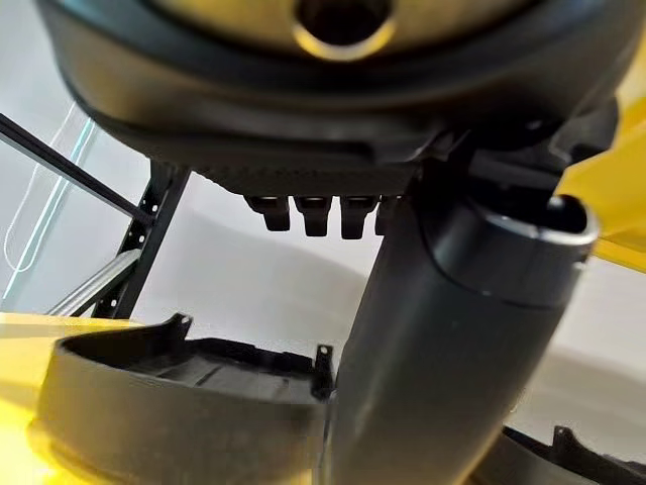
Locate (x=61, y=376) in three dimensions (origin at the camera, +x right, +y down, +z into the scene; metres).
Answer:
(-0.078, 0.035, 0.086)

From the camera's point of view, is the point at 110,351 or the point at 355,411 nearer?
the point at 355,411

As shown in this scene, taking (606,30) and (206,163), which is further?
(206,163)

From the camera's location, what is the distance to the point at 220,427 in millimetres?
71

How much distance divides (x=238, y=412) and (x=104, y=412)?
0.033 metres

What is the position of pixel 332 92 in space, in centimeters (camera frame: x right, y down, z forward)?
(-0.1, -2.5, 4.7)

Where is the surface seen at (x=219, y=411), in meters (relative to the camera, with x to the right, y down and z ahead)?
(-0.026, 0.035, 0.068)

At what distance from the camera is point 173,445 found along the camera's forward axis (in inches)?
2.78

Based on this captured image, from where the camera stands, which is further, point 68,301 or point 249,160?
point 68,301

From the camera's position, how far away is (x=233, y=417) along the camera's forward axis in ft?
0.229

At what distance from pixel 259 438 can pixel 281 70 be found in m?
0.079

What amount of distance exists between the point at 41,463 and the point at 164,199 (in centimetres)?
51.8

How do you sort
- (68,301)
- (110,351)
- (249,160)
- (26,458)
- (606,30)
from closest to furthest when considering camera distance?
1. (606,30)
2. (249,160)
3. (26,458)
4. (110,351)
5. (68,301)

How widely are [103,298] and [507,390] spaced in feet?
1.907

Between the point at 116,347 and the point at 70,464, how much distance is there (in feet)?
0.191

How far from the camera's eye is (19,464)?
8.6 centimetres

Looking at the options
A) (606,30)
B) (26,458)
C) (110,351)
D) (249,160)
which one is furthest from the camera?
(110,351)

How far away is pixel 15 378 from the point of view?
5.97 inches

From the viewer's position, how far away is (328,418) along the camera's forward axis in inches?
3.35

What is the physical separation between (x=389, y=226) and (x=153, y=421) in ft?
0.224

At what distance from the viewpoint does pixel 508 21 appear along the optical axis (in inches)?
1.54

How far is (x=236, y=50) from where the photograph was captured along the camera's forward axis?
4.4 cm

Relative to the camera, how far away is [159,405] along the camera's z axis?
0.068 m
